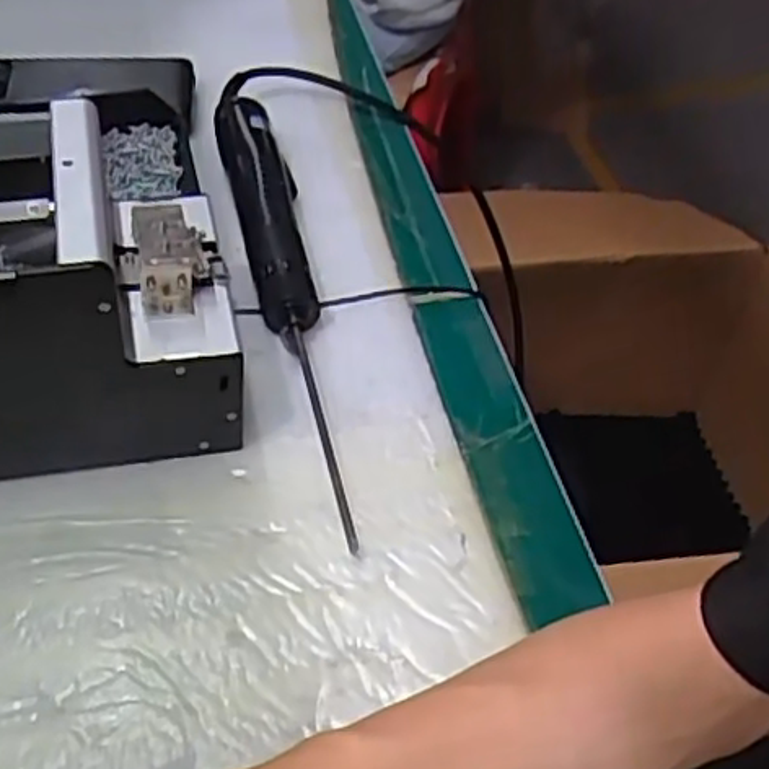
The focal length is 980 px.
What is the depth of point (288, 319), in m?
0.557
